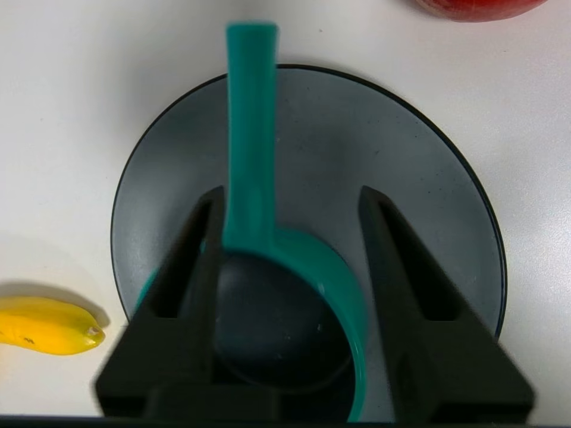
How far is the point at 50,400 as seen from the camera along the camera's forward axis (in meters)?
0.317

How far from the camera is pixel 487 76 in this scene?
0.652ft

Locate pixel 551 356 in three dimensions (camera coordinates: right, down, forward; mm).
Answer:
(135, 73, 206)

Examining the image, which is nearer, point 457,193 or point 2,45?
point 457,193

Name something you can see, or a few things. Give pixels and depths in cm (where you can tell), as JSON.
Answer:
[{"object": "handle", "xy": [250, 118]}, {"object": "plate", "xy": [408, 179], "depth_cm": 20.3}]

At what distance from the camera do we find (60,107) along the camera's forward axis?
276mm

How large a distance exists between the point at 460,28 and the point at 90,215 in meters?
0.261

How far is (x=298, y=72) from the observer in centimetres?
20.7

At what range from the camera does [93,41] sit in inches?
10.45

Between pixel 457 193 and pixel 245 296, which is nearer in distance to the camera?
pixel 457 193

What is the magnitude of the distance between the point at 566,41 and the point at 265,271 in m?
0.187

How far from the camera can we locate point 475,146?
0.204m

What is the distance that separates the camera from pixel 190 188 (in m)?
0.244

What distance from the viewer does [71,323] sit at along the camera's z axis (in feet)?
0.868

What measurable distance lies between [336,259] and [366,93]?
0.090 m

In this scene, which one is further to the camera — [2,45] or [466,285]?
[2,45]

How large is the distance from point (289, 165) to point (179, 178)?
0.073 m

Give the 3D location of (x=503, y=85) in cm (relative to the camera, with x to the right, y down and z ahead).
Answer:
(10.6, -6.2, 19.7)
